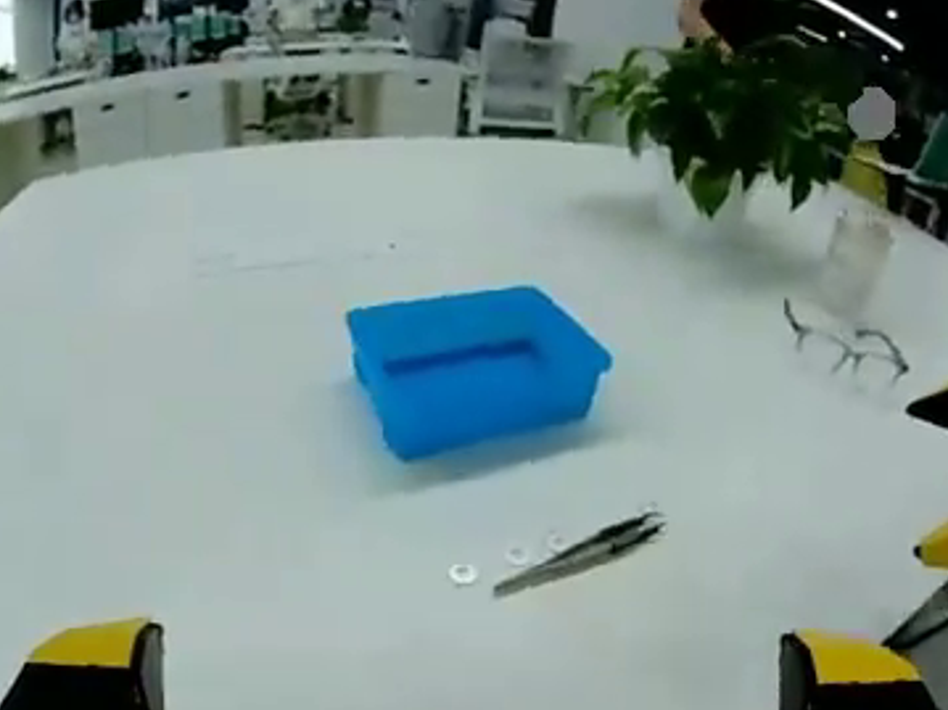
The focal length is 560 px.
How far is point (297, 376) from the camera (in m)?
0.401
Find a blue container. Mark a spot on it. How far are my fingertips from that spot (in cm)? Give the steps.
Where the fingertips would meet: at (495, 623), depth ≈ 11.6 cm
Blue container: at (474, 370), depth ≈ 42.1 cm
Ahead = object depth - fingertip depth = 42.1 - 11.6 = 30.5 cm
Right of the fingertips ≈ -0.8 cm
Down from the fingertips ≈ -5.2 cm
Distance = √(ahead² + right² + down²) = √(30.5² + (-0.8)² + (-5.2)²) = 31.0 cm
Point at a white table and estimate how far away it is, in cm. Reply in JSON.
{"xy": [133, 471], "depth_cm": 30.7}
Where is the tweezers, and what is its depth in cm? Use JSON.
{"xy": [579, 555], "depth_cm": 29.8}
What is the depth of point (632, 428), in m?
0.389
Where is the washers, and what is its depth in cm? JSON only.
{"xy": [513, 560], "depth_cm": 29.3}
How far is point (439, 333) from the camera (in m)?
0.430
